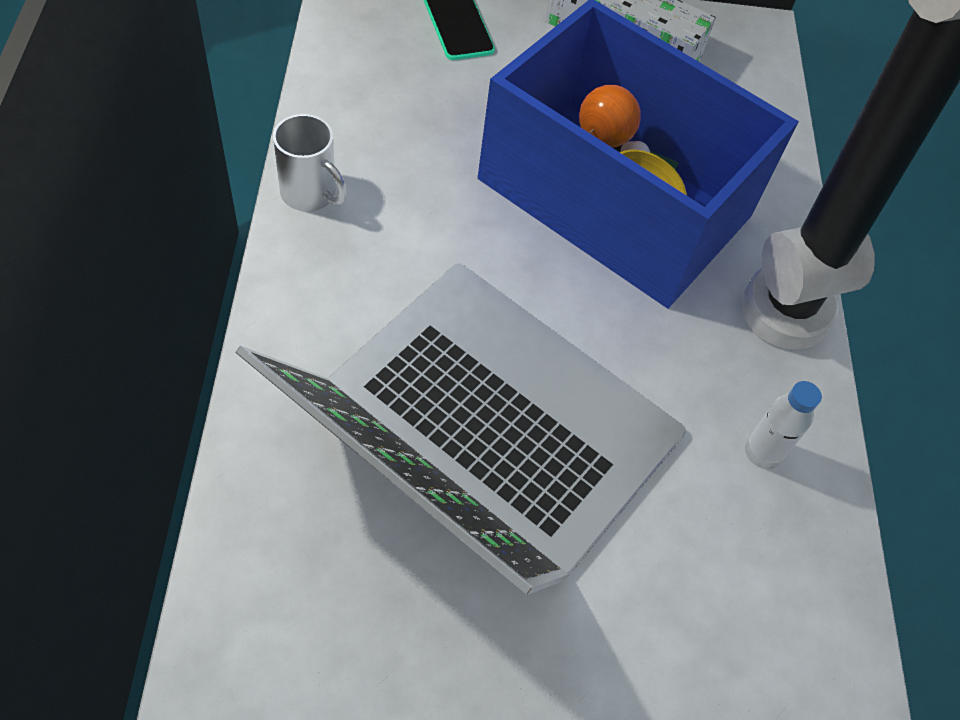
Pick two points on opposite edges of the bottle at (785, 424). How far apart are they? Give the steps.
Physical size ≈ 4.2 cm
Opposite edges: (767, 411), (800, 436)
Size in the image = √((800 − 767)² + (436 − 411)²) = 41 px
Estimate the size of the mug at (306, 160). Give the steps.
Physical size ≈ 11.4 cm
Opposite edges: (296, 115), (317, 209)
Size in the image = √((317 − 296)² + (209 − 115)²) = 96 px
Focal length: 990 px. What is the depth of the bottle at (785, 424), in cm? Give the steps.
Distance from the camera = focal length × physical size ÷ size in the image = 990 × 4.2 ÷ 41 = 101.4 cm
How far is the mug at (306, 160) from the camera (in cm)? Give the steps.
Distance from the camera = focal length × physical size ÷ size in the image = 990 × 11.4 ÷ 96 = 117.6 cm
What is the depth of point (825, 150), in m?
2.356
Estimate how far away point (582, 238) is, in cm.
121.9
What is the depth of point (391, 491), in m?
1.043
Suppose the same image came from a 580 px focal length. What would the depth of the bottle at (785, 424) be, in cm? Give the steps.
Distance from the camera = focal length × physical size ÷ size in the image = 580 × 4.2 ÷ 41 = 59.4 cm
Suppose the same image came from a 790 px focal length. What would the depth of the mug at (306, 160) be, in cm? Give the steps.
Distance from the camera = focal length × physical size ÷ size in the image = 790 × 11.4 ÷ 96 = 93.8 cm
